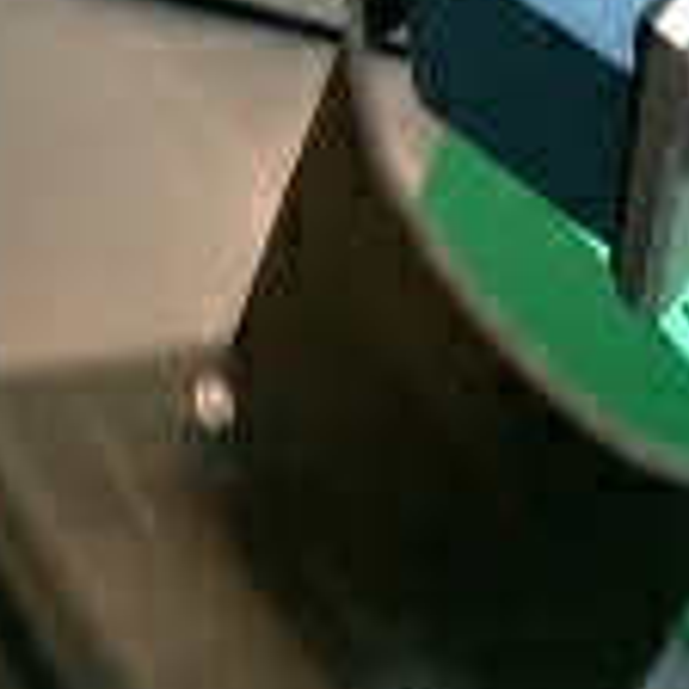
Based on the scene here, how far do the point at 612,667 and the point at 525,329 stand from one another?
0.459ft

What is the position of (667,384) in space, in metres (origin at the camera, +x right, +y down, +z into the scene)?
(0.096, 0.009, 0.277)

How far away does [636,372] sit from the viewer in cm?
28.5

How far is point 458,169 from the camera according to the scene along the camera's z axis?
0.338 metres

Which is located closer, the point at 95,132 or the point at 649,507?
the point at 649,507

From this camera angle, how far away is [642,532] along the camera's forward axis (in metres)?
0.180

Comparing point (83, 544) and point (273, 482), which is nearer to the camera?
point (83, 544)

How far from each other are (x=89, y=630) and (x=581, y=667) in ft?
0.306

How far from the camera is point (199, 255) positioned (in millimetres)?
288

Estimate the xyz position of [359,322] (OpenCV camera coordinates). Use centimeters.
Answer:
(0.4, -0.4, 22.4)

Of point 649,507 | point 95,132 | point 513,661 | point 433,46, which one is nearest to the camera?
point 433,46

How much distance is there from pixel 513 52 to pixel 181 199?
0.184 m

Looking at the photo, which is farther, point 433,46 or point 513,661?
point 513,661

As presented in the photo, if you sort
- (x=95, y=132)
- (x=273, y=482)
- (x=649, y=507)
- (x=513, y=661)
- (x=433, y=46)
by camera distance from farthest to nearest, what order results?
(x=95, y=132), (x=273, y=482), (x=513, y=661), (x=649, y=507), (x=433, y=46)

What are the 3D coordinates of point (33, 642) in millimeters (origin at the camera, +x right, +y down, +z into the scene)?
(-53, 39, 177)

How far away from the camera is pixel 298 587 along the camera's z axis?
0.204m

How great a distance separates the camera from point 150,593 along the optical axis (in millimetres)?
186

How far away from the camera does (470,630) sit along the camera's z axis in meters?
0.208

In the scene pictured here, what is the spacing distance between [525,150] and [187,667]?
9.2 cm

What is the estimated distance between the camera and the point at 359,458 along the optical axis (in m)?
0.227

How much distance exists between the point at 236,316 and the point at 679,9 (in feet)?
0.603

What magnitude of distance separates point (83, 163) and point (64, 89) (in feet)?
0.110

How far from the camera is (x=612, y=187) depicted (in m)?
0.133
